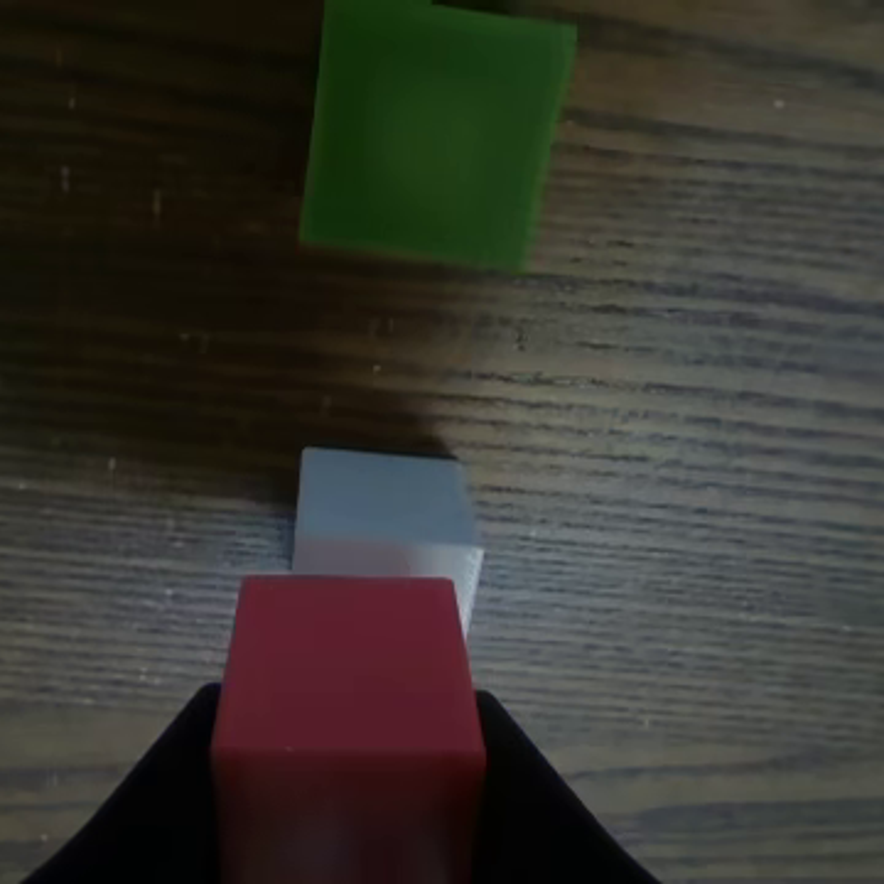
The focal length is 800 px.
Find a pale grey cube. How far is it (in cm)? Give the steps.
Location: (386, 511)
Edge pixels: (297, 530), (480, 546)
Size in the image = √((480 − 297)² + (546 − 530)²) = 184 px
Actual size ≈ 2.6 cm
Distance from the camera = focal length × actual size / size in the image = 800 × 2.6 / 184 = 11.3 cm
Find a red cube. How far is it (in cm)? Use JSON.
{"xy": [352, 676], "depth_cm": 8.4}
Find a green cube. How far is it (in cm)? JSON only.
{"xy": [433, 128], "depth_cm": 8.3}
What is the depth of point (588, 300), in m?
0.12
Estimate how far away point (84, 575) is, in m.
0.14
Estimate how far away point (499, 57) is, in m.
0.08
